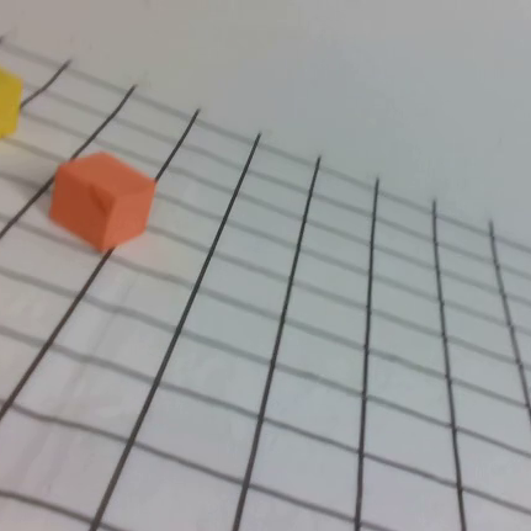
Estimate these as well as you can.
### Estimate the width of the cube near column 102, row 200: is it below 3 centimeters?
No.

### Left or right: in which direction does the cube near column 102, row 200 need to move to be horizontally centred, with the camera kept still?
right

